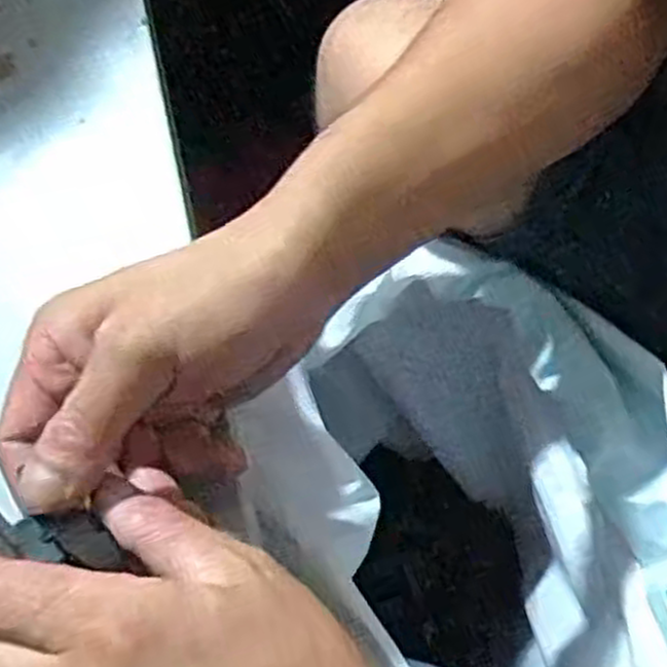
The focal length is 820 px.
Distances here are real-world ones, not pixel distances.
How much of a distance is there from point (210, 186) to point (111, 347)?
392mm

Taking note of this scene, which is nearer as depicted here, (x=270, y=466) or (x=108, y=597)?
(x=108, y=597)

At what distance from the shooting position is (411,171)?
0.341 metres

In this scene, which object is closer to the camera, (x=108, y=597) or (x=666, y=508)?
(x=108, y=597)

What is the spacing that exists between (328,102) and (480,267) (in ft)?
0.420

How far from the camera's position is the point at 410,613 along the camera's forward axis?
2.423 feet

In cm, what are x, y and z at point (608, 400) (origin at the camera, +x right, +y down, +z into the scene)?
(16.6, 4.0, 47.4)

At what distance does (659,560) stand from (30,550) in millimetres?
344

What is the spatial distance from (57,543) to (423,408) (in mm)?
473

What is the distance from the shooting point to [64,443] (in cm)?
27.5

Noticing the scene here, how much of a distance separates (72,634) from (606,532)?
37.4 cm

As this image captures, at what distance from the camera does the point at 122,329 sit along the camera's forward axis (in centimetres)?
28.0

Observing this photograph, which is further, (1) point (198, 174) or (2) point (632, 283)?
(1) point (198, 174)

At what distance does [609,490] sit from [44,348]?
33.5cm

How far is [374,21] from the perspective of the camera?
17.57 inches

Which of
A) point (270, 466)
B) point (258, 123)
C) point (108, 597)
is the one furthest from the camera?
point (258, 123)

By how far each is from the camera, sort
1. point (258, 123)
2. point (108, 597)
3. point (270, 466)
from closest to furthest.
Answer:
point (108, 597)
point (270, 466)
point (258, 123)

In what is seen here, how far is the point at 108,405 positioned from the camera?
0.277m

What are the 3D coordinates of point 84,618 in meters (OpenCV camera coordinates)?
(-0.070, 0.082, 0.243)

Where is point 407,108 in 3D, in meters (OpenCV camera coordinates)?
(0.032, -0.094, 0.346)

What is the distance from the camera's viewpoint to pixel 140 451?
32.8 centimetres

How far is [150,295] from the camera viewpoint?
28.7cm

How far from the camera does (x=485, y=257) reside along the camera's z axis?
482 millimetres
